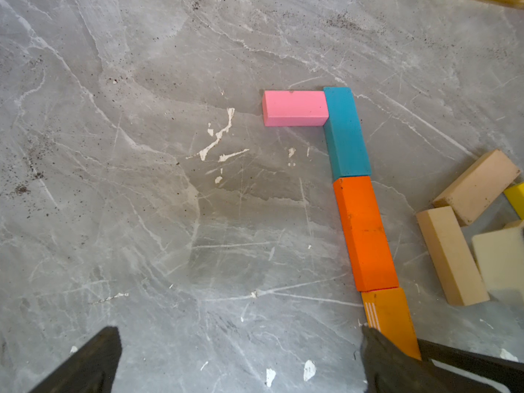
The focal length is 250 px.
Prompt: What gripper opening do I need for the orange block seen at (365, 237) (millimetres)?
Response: approx. 32 mm

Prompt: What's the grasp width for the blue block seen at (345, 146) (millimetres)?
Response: approx. 33 mm

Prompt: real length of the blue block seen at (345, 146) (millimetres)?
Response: approx. 89 mm

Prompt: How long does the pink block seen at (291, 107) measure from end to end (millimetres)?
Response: approx. 63 mm

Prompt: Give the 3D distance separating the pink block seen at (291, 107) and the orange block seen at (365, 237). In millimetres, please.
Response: approx. 126 mm

